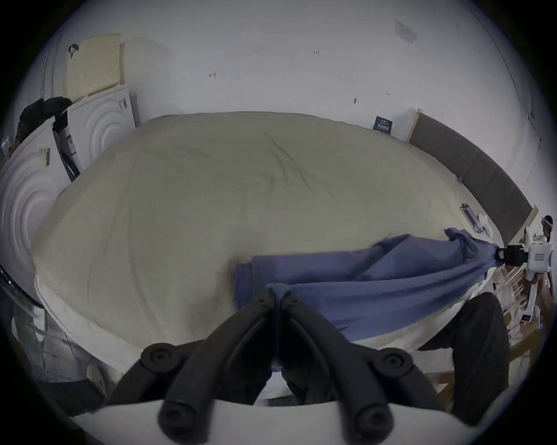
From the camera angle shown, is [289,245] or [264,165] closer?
[289,245]

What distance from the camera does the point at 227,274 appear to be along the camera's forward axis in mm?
177

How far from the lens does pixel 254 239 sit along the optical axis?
8.44 inches

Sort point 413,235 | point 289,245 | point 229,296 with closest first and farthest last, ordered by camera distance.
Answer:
point 229,296, point 289,245, point 413,235

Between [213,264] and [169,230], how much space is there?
3.67 inches

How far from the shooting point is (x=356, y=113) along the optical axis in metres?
0.94

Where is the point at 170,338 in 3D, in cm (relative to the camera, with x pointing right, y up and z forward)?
(-11.2, -11.9, 11.8)

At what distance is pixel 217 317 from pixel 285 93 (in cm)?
116.9

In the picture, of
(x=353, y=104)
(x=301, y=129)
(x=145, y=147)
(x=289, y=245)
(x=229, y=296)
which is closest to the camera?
(x=229, y=296)

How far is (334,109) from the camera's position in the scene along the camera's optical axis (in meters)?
0.93

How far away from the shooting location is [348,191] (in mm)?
317

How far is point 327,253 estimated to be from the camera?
209mm

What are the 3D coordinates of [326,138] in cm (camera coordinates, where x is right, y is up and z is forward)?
(18.2, 32.3, 55.8)

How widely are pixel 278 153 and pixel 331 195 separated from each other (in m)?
0.19

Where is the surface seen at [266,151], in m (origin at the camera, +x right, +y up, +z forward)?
(-0.033, 0.188, 0.402)

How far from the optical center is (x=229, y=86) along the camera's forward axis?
77.0 centimetres

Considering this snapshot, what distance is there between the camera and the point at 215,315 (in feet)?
0.47

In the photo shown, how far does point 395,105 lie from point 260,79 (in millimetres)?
1037

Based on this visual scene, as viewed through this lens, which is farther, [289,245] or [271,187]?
[271,187]

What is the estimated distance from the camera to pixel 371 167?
0.43 meters

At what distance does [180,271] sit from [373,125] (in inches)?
57.27

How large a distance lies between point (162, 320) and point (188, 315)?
0.03 m

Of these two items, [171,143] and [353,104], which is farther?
[353,104]
